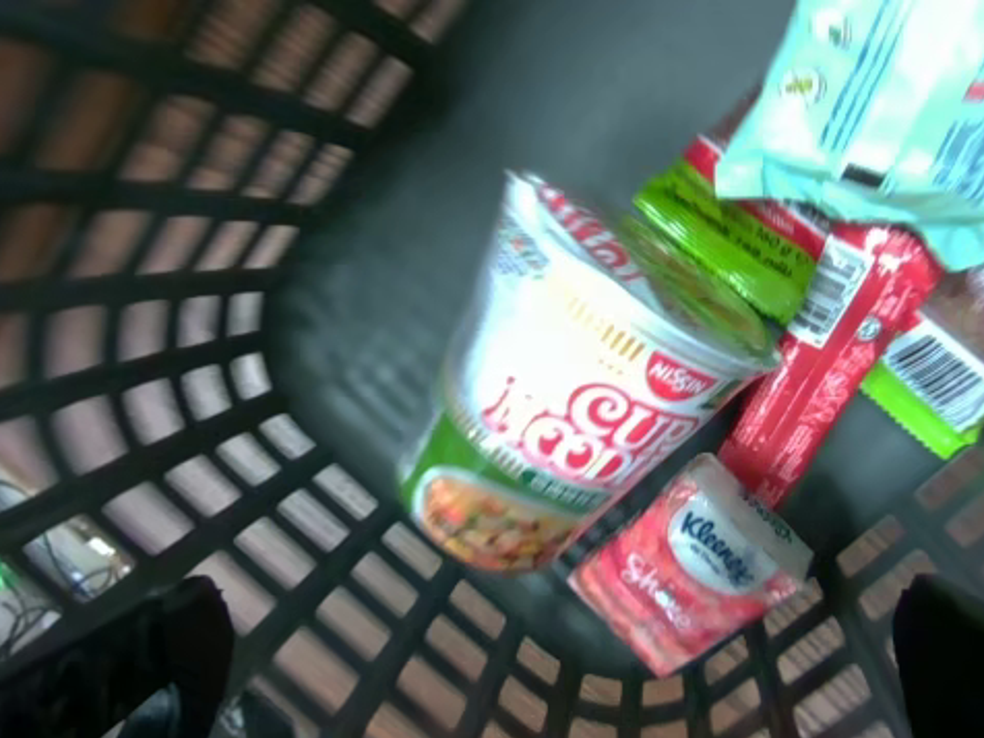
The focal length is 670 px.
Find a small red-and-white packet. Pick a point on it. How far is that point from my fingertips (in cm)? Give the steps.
Where the fingertips would meet: pixel (558, 611), depth ≈ 9.5 cm
Small red-and-white packet: pixel (695, 569), depth ≈ 22.7 cm
Ahead = object depth - fingertip depth = 22.7 - 9.5 = 13.2 cm
Right of the fingertips ≈ 4.5 cm
Down from the fingertips ≈ 3.3 cm
Straight-line distance = √(ahead² + right² + down²) = √(13.2² + 4.5² + 3.3²) = 14.3 cm
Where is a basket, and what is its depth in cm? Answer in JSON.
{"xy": [166, 383], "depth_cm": 23.5}
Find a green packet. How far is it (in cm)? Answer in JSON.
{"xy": [718, 234], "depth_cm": 22.0}
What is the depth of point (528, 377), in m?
0.178
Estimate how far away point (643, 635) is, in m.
0.245
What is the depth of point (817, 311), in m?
0.211
